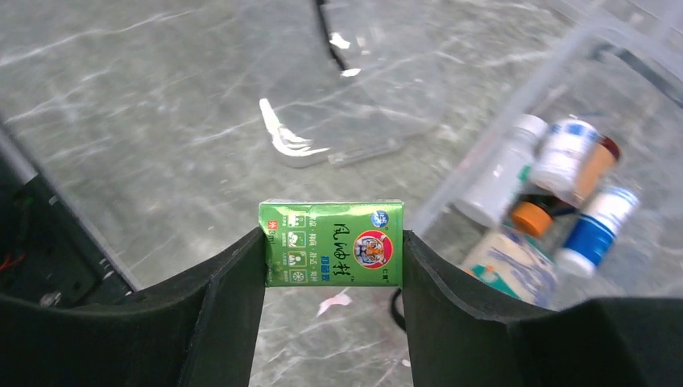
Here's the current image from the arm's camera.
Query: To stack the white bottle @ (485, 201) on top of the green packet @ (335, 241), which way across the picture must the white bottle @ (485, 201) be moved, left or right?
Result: left
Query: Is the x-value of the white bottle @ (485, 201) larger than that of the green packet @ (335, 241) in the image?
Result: yes
